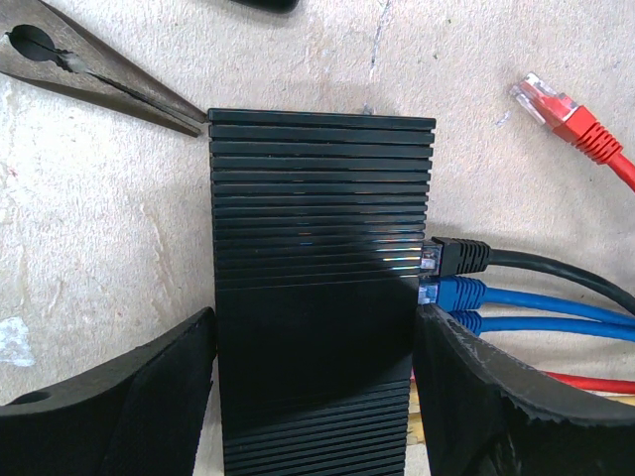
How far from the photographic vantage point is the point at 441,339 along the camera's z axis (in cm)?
10.9

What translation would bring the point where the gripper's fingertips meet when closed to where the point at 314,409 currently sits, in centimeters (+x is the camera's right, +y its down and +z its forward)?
(-0.3, 3.1, -0.7)

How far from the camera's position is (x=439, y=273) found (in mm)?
151

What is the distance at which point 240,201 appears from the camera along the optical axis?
0.394 feet

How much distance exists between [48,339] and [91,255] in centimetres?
3.2

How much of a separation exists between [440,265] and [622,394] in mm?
130

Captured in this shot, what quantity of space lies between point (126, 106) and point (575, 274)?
0.572 ft

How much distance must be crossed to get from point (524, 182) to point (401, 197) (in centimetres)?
7.0

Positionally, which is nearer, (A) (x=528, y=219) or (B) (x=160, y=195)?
(B) (x=160, y=195)

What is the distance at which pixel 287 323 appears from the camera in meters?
0.132

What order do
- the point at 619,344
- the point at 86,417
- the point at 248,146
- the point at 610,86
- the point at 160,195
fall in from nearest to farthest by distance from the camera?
the point at 86,417
the point at 248,146
the point at 160,195
the point at 610,86
the point at 619,344

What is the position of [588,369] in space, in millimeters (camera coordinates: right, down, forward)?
(135, 65, 201)

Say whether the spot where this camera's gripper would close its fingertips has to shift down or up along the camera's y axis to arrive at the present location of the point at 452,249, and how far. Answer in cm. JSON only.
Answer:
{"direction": "up", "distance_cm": 2.2}

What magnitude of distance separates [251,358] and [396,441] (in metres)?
0.065

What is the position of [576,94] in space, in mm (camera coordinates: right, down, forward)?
(103, -57, 162)

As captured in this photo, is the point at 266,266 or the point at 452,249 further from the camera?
the point at 452,249

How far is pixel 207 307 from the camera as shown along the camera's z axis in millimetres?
140

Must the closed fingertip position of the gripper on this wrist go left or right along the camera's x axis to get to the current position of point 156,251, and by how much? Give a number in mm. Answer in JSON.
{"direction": "left", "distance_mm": 54}

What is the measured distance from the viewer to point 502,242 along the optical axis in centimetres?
17.1

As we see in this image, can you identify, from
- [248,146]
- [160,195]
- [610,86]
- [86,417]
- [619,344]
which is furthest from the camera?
[619,344]

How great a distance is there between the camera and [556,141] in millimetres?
165

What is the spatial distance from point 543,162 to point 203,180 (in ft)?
0.429

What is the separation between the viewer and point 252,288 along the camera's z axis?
12.7 centimetres

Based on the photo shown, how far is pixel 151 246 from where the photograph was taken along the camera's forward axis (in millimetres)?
142

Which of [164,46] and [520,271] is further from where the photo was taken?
[520,271]

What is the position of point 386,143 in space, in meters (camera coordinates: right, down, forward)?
(0.020, -0.028, 0.124)

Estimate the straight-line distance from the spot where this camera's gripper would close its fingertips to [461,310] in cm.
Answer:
5.5
